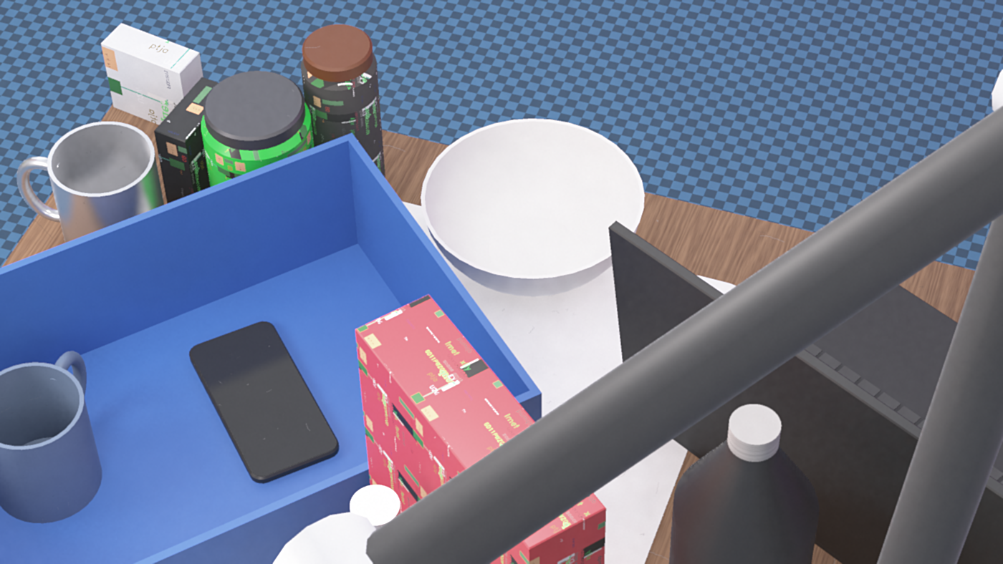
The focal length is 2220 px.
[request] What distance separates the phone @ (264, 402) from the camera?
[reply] approximately 1.68 meters
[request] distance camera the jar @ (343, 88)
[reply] approximately 1.74 meters
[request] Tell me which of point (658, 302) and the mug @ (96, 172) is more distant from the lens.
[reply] the mug @ (96, 172)
